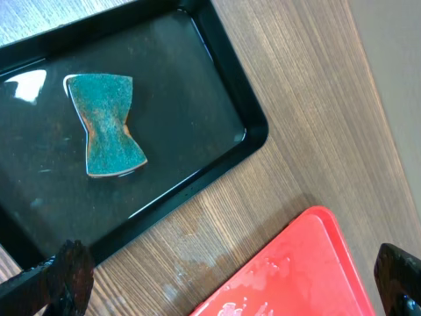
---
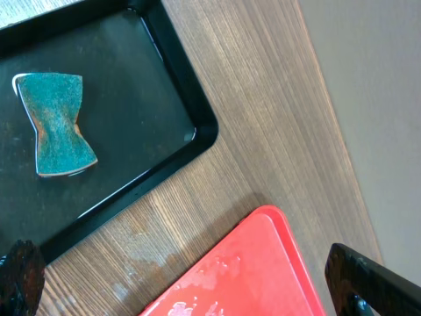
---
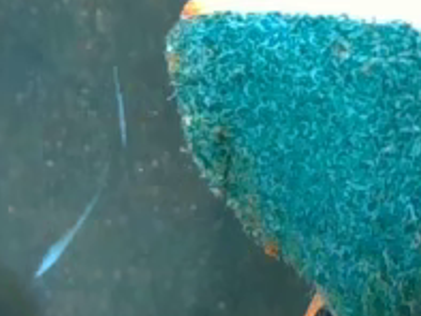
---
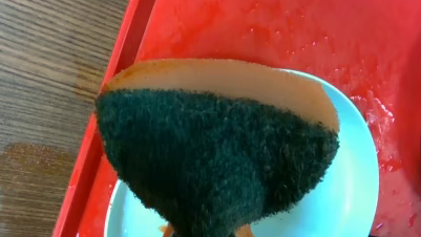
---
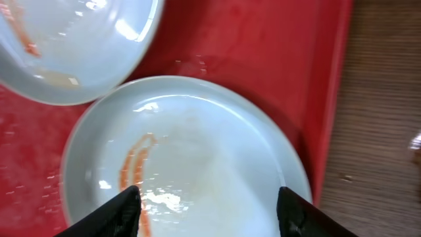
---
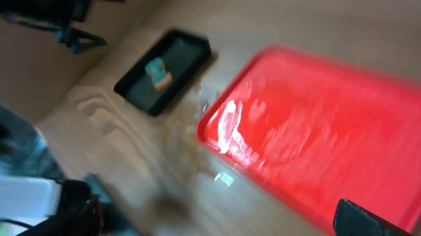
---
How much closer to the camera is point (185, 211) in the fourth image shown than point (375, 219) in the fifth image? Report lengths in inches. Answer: 2.9 in
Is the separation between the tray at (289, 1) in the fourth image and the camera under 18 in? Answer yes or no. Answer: yes
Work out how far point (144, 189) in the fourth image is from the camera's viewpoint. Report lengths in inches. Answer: roughly 2.8 in
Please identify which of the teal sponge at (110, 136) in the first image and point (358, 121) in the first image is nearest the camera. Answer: the teal sponge at (110, 136) in the first image
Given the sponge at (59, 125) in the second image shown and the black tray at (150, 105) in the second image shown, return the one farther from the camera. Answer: the black tray
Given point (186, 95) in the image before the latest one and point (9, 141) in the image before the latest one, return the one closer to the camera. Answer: point (186, 95) in the image before the latest one
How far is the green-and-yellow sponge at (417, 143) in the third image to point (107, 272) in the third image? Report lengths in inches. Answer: roughly 5.7 in
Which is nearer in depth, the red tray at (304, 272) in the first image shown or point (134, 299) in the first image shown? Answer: point (134, 299) in the first image shown
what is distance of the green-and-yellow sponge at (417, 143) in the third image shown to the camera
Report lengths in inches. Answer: roughly 2.7 in
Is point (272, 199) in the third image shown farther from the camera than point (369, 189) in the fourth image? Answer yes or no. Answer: no
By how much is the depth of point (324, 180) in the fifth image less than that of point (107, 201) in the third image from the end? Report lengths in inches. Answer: 1.6 in
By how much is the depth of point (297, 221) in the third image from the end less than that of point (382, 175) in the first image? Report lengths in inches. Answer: 9.7 in
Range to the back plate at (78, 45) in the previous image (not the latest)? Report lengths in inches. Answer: roughly 6.5 in
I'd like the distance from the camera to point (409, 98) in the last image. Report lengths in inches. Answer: roughly 16.5 in
